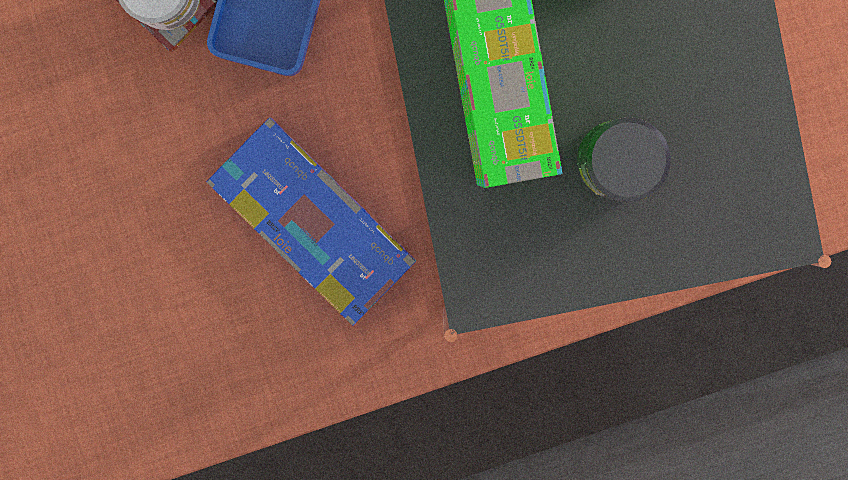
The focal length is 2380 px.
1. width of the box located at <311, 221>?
0.09 meters
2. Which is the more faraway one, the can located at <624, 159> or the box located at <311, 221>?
The box
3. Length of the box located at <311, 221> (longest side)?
0.20 meters
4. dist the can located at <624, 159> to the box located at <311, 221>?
0.50 meters
